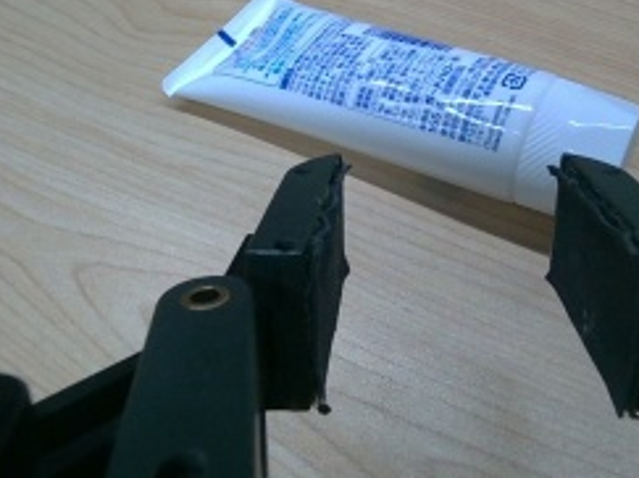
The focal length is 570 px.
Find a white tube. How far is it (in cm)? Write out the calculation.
Position in the image: (469, 116)
Endpoints: (384, 159), (421, 39)
Size in pixels = sqrt((421 - 384)**2 + (159 - 39)**2) = 126 px
Physical size ~ 3.8 cm
Depth = focal length * physical size / size in pixels = 570 * 3.8 / 126 = 17.2 cm
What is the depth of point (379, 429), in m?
0.141
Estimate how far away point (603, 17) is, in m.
0.226
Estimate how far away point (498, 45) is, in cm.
21.9
